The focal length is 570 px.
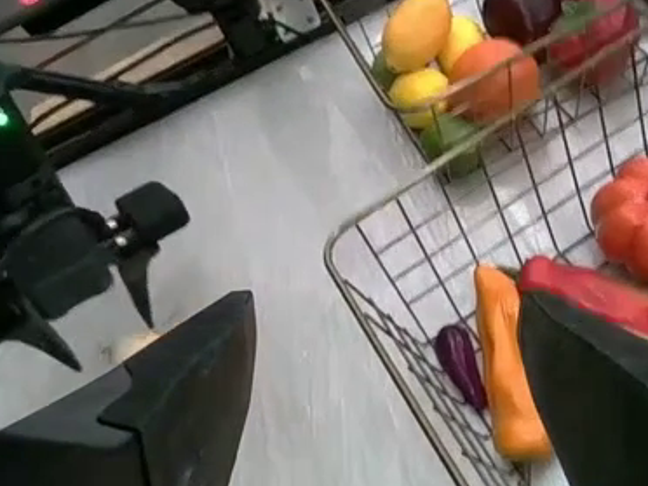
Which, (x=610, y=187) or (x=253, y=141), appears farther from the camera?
(x=253, y=141)

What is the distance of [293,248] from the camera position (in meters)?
0.505

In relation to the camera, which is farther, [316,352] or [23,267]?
[316,352]

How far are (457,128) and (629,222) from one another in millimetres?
161

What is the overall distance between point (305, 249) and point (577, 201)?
0.735ft

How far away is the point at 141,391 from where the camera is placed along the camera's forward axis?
2.67 inches

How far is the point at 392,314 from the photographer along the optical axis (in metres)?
0.432

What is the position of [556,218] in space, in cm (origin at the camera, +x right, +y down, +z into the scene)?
(17.5, -1.9, 42.2)

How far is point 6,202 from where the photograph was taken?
346 mm

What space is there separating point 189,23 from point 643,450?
0.801 m

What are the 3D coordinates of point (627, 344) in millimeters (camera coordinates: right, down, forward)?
(44, 15, 81)

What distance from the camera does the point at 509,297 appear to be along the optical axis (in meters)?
0.362

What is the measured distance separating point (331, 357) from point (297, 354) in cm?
3.0

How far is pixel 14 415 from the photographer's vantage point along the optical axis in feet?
1.714

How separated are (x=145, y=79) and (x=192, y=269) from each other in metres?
0.317

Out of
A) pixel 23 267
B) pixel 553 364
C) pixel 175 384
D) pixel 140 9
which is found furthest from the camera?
pixel 140 9

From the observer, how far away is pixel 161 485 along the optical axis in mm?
66

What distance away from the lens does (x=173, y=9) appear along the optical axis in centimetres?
80.7

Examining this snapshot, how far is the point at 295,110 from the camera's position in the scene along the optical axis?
60.7 cm

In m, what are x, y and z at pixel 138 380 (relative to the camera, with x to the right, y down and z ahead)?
(-0.023, 0.017, 0.071)

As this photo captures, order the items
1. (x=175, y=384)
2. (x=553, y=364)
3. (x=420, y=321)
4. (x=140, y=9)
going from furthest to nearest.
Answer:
1. (x=140, y=9)
2. (x=420, y=321)
3. (x=553, y=364)
4. (x=175, y=384)

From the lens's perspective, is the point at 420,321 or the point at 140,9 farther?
the point at 140,9

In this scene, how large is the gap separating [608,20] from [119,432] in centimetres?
47.6
